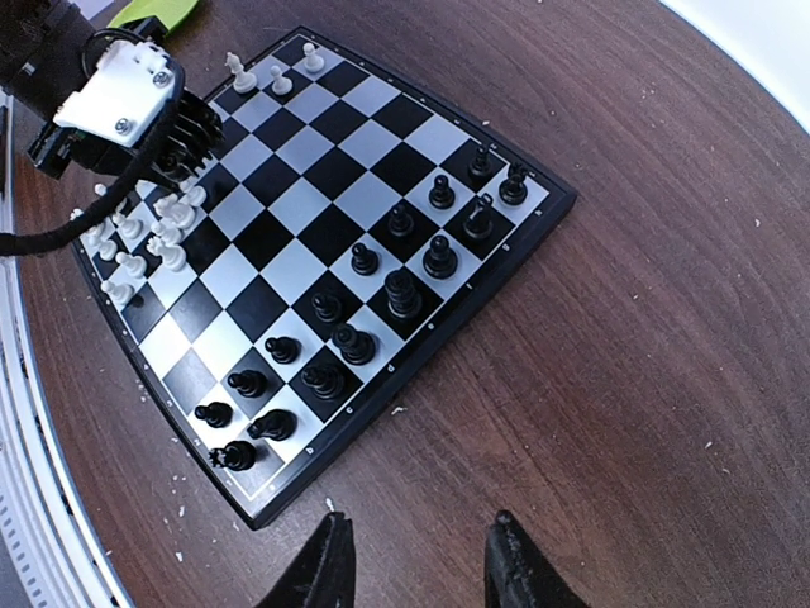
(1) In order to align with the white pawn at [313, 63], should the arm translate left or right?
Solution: left
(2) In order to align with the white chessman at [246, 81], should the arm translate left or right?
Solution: left
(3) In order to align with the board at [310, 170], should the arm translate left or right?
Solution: left
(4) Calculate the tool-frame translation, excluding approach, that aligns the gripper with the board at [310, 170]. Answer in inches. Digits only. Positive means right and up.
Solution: [-2.7, 2.3]
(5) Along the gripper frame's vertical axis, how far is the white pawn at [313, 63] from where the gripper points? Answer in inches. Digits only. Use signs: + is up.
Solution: 5.4
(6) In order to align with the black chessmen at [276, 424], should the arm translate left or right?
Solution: left
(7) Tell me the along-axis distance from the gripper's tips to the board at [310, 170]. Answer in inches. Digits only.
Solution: 8.6
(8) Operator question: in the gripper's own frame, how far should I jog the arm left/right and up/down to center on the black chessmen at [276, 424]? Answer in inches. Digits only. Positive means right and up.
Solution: [-2.8, -2.2]
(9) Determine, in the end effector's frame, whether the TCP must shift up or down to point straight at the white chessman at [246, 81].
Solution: up
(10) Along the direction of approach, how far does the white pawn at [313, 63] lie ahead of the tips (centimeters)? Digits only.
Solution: 28.2
